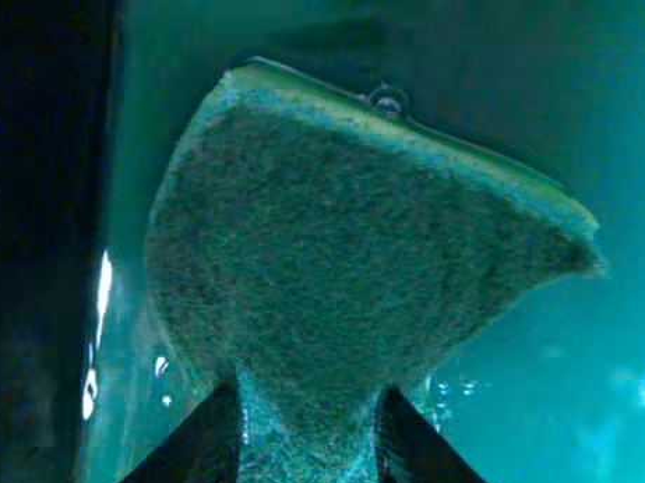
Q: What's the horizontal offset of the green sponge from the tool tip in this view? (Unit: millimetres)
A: 9 mm right.
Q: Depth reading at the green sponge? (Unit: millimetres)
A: ~78 mm.
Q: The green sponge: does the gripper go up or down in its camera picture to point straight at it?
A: Up.
